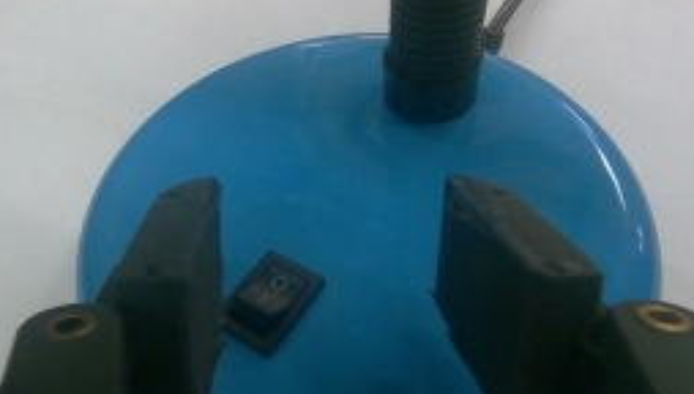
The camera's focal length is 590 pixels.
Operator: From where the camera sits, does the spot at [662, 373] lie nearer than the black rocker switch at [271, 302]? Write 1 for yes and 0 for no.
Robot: 1
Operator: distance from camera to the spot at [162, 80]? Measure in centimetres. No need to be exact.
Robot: 21 cm
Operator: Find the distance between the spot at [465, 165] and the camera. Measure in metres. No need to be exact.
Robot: 0.15 m
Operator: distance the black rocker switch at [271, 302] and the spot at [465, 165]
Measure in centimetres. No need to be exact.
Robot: 6 cm
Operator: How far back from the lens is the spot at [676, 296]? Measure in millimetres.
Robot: 154 mm
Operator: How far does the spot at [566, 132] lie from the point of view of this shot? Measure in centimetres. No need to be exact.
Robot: 16 cm
